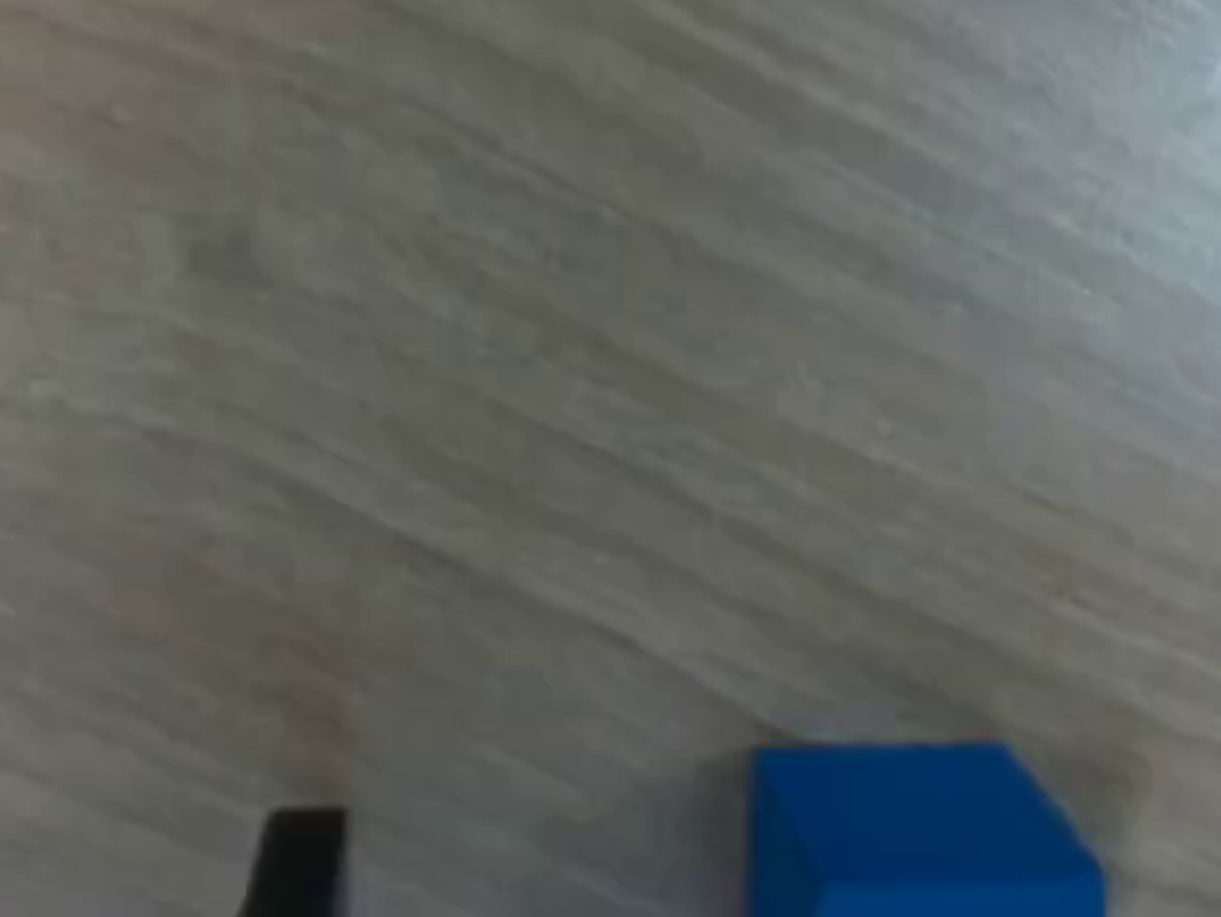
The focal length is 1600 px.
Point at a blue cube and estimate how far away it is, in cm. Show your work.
Position in the image: (863, 831)
Edge pixels: (753, 830), (1072, 830)
Span in the image = 1072 - 753 = 319 px
Real span ≈ 2.9 cm
Depth = focal length · real span / span in the image = 1600 · 2.9 / 319 = 14.5 cm
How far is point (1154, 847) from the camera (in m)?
0.164
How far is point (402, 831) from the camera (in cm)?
15.9
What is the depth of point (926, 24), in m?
0.149
